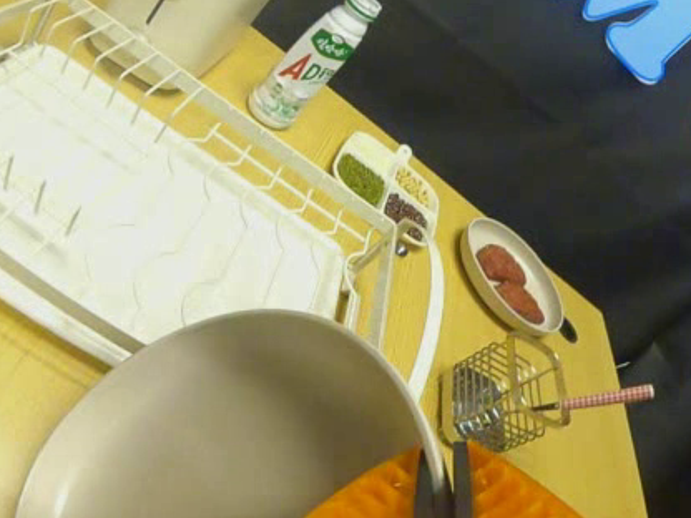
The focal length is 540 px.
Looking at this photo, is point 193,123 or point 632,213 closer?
point 193,123

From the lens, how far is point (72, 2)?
38.5cm

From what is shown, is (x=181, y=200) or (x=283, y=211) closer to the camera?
(x=181, y=200)

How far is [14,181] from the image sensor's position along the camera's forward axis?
34.1 centimetres

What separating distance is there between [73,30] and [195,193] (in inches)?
9.90

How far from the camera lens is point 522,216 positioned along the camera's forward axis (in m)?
0.984

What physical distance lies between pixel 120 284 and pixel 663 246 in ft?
3.391

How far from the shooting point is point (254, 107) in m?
0.574

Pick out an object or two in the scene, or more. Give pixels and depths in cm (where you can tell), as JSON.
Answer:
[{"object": "small wire basket", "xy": [494, 402]}, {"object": "beige plate", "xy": [191, 465]}, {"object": "divided snack dish", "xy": [384, 183], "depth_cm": 65.6}, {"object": "small bottle", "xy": [311, 58], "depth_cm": 52.4}]

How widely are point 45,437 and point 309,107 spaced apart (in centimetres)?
56.5

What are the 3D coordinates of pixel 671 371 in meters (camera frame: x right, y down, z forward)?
(0.691, 0.291, 1.004)

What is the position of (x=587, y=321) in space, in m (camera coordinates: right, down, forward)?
(0.411, 0.128, 0.867)

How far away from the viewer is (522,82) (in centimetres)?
83.2

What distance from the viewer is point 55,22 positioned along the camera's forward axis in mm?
440

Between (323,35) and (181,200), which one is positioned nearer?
(181,200)

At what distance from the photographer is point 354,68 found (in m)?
0.844

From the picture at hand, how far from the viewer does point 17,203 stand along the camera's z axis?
334 millimetres

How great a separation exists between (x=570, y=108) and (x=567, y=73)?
0.073 metres
